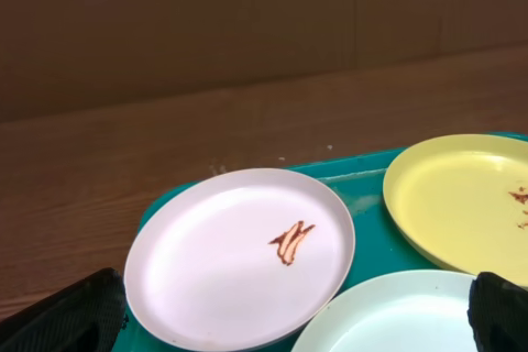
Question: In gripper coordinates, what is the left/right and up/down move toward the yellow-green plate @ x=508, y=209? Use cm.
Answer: right 18.8 cm, down 10.4 cm

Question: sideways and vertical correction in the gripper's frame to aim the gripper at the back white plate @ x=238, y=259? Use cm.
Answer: left 4.9 cm, down 13.4 cm

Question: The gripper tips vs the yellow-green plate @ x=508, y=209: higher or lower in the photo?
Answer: lower

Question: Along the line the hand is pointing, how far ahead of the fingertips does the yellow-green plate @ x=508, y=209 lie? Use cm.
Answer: 19.4 cm

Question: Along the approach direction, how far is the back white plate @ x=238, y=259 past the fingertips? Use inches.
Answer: 6.4 in

